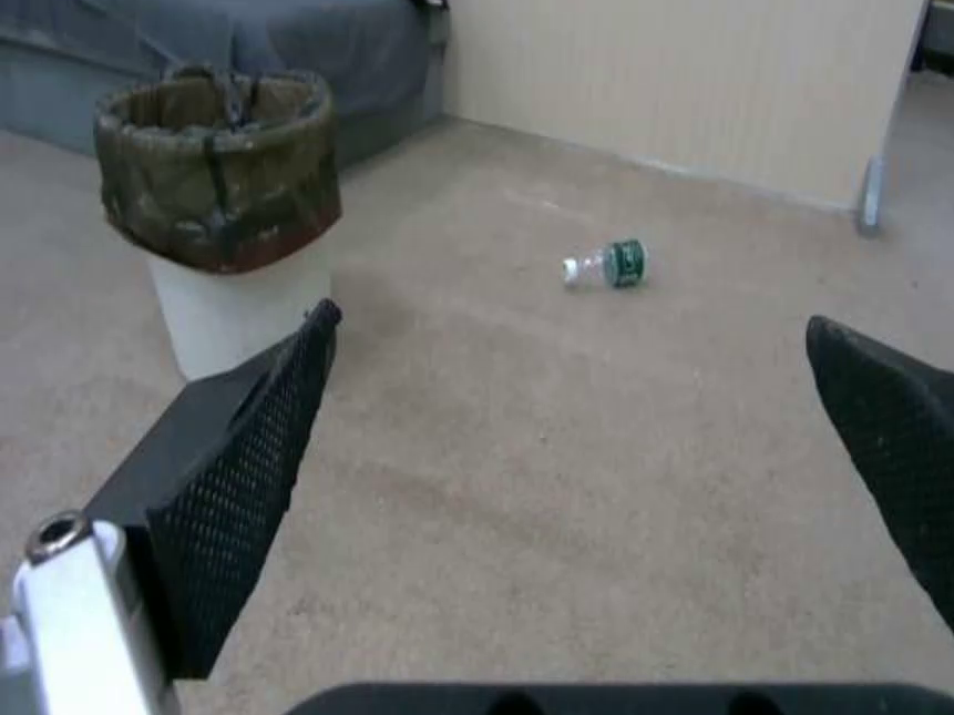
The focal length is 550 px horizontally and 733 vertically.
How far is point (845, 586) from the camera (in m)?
0.548
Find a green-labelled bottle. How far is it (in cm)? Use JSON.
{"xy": [607, 265], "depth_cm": 97.2}
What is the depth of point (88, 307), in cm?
80.7
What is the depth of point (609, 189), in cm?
136.4
